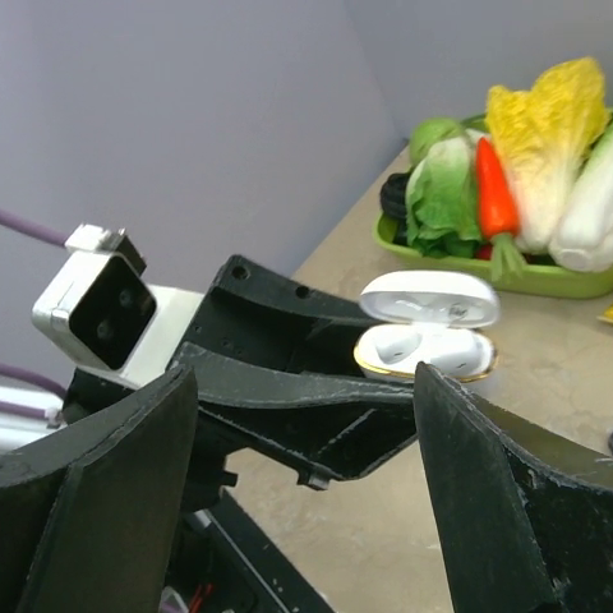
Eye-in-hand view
9 millimetres: is the lid wider than that? (yes/no)
Yes.
Estimate the distance from the camera to the white charging case. [mm] No need to be exact. Don't use digits.
One hundred ninety millimetres.
What's the depth to the lid in mm? No need to be exact. Don't use digits.
One hundred eighty-eight millimetres.
how long is the thing, the lid
[mm] No need to be exact. Don't use digits.
Fifty millimetres.
